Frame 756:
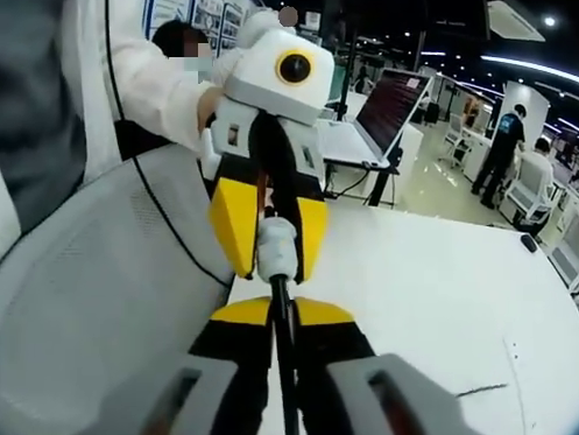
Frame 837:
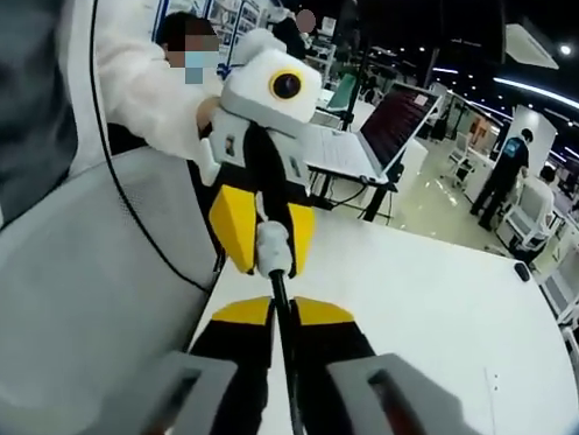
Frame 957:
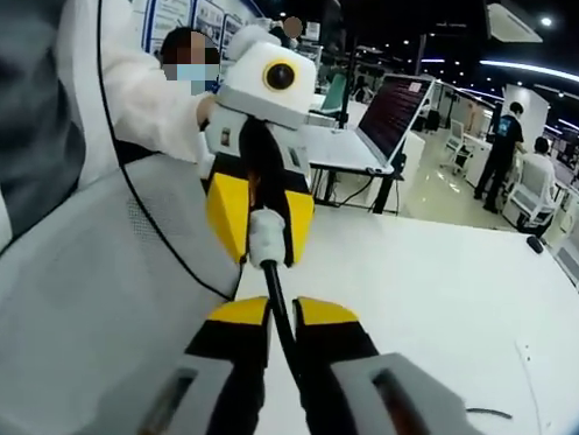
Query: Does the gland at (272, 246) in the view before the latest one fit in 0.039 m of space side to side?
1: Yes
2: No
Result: 1
